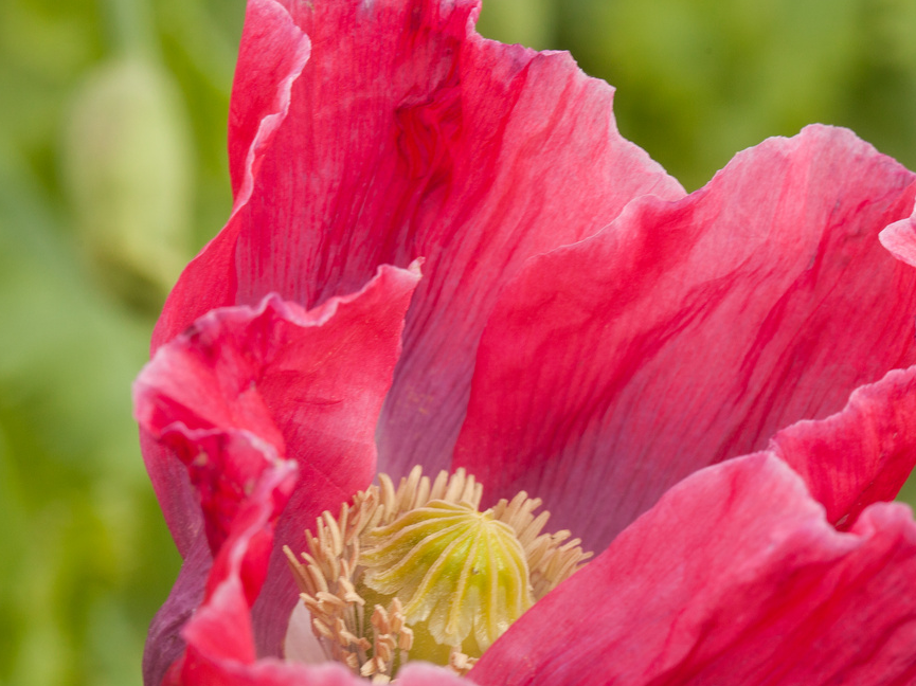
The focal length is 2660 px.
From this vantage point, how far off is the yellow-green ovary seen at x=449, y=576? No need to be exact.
26 cm
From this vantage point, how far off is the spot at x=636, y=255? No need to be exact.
25 cm
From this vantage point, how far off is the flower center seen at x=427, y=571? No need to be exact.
26 cm
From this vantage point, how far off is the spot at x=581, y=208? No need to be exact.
26 cm
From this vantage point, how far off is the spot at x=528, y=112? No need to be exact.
25 cm
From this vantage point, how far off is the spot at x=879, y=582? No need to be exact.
21 cm
